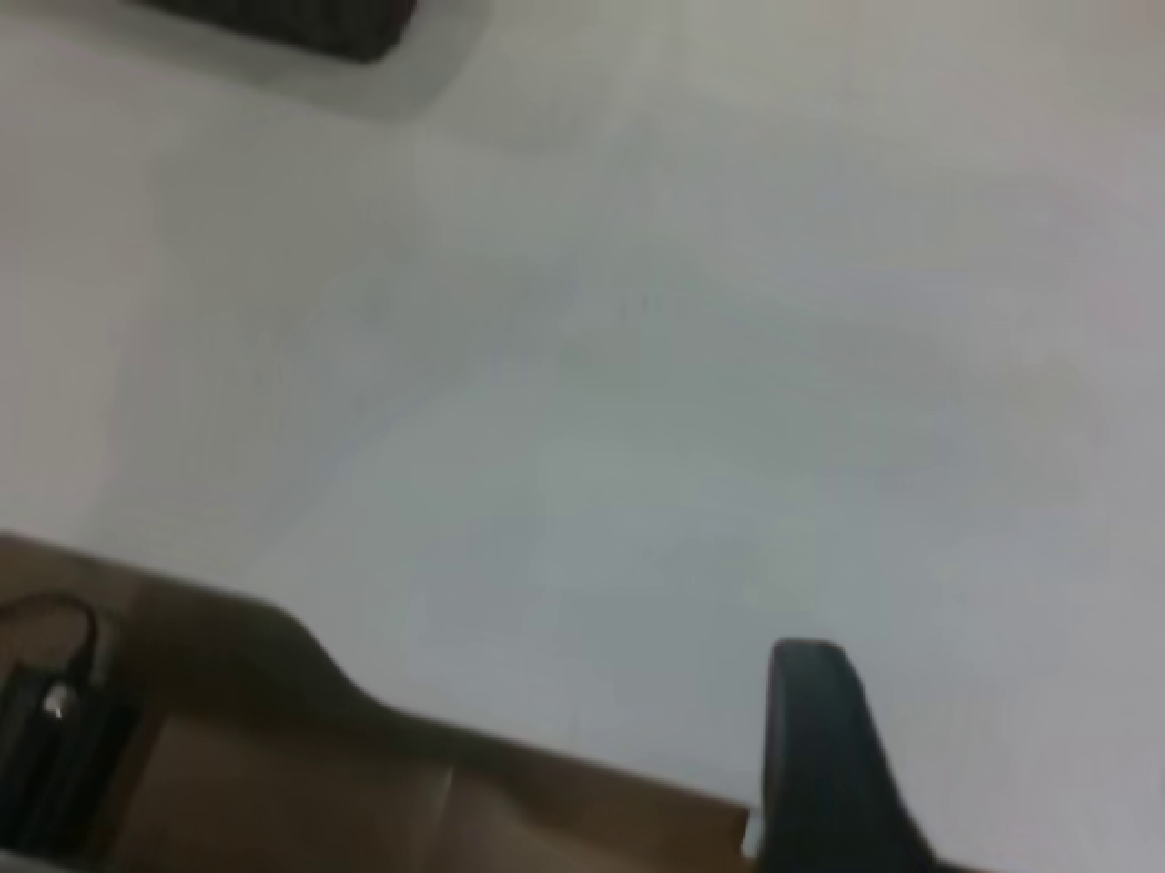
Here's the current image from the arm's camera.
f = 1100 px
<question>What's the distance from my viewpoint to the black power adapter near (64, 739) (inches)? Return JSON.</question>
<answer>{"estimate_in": 48.5}</answer>
